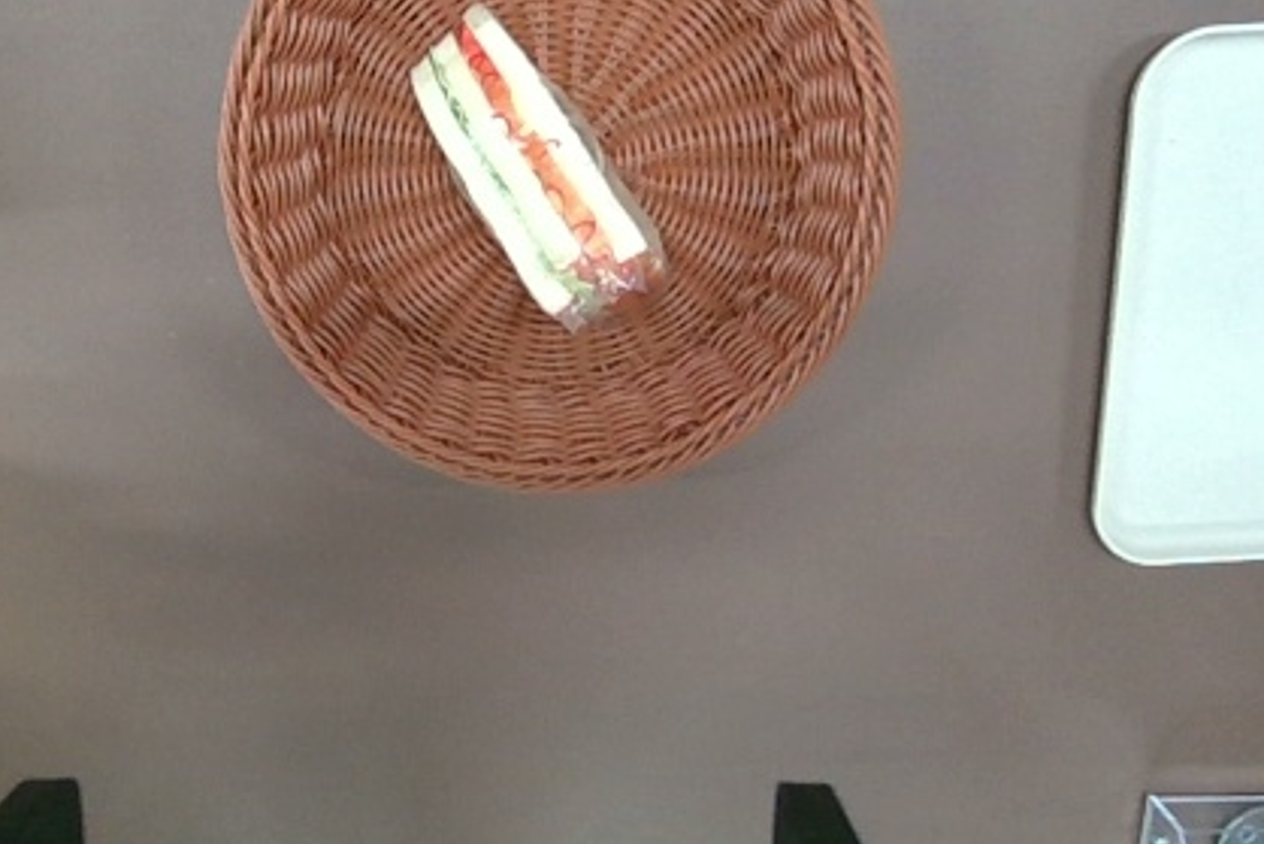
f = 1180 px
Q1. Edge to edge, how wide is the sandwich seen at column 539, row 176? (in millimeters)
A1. around 52mm

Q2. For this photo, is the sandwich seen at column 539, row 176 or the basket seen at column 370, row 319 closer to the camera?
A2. the sandwich

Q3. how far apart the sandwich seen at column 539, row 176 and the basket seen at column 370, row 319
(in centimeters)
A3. around 13.9cm

